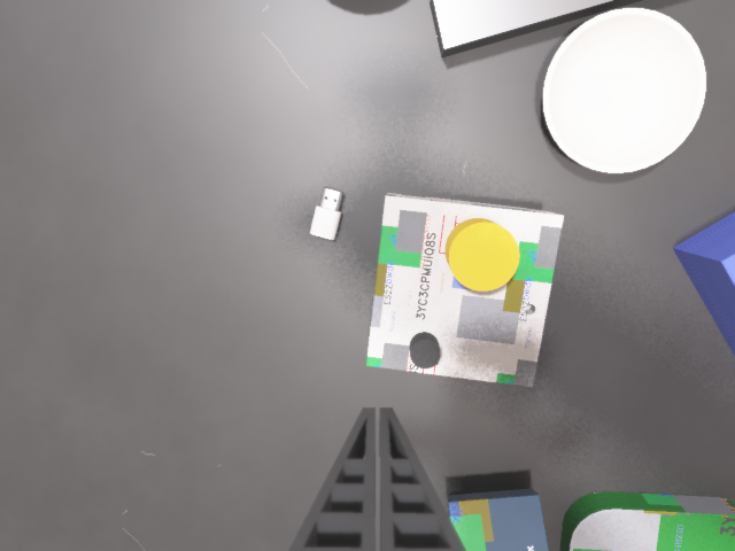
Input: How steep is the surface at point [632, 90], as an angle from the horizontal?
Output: 0°
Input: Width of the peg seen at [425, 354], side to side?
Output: 0.016 m
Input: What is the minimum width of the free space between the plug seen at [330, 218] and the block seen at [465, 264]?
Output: 0.027 m
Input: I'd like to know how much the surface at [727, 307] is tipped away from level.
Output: 90°
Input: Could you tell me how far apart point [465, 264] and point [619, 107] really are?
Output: 0.137 m
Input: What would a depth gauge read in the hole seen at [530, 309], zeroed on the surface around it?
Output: 0.010 m
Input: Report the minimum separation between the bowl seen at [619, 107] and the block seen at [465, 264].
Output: 0.030 m
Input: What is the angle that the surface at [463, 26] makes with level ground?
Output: 0°
